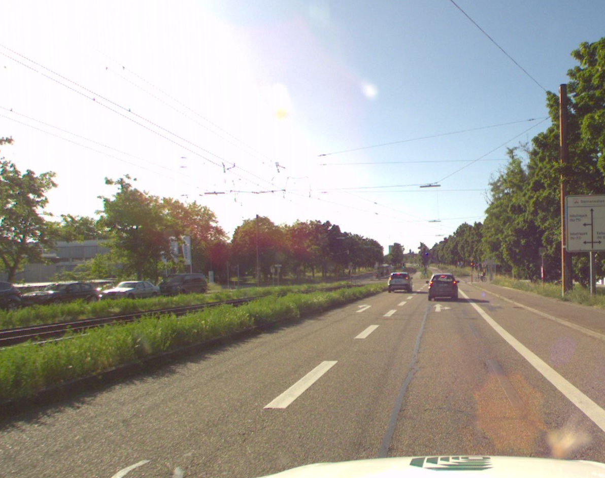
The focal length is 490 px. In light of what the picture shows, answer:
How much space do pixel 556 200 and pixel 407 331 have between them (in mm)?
16815

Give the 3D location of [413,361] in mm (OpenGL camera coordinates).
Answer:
(1881, -2037, -8070)

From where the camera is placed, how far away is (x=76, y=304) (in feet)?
70.5

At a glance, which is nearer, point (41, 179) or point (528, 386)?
point (528, 386)

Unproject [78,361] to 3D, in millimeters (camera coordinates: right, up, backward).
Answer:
(-2910, -1707, -7898)

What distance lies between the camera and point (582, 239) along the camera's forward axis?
1978 cm

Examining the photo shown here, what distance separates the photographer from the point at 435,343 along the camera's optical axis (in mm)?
9759

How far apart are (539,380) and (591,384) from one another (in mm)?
679

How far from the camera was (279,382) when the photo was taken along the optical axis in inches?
274

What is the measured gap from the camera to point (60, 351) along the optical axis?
7.72m

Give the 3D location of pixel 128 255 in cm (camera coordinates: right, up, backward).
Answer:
(-1431, -160, -4970)

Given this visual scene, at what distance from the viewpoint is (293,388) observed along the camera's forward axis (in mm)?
6577

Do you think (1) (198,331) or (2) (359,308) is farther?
(2) (359,308)

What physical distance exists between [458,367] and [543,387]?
1.69 m

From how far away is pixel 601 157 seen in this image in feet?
55.8

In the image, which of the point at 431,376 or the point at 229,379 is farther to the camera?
the point at 229,379

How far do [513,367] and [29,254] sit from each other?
39.6 m

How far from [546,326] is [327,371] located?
791cm

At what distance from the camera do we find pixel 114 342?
29.1 ft

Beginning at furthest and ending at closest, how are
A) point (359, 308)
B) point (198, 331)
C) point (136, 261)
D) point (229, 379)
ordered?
1. point (136, 261)
2. point (359, 308)
3. point (198, 331)
4. point (229, 379)

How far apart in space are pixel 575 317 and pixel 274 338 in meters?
8.98

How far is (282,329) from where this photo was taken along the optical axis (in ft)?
45.9

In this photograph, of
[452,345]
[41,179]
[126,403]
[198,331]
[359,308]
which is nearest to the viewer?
[126,403]
